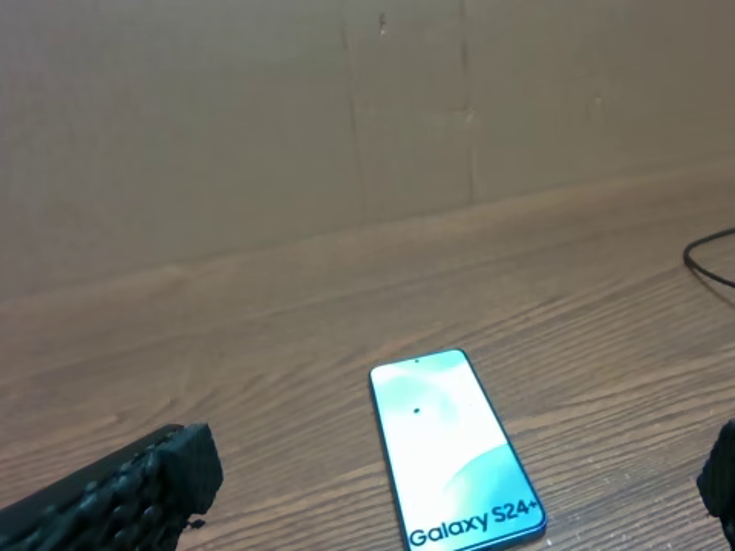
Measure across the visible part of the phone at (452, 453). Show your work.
True size ≈ 7.4 cm
Edge pixels: (389, 467), (509, 441)
Apparent size = √((509 - 389)² + (467 - 441)²) = 123 px
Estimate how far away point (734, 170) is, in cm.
72.8
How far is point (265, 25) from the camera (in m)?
0.51
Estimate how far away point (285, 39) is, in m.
0.52
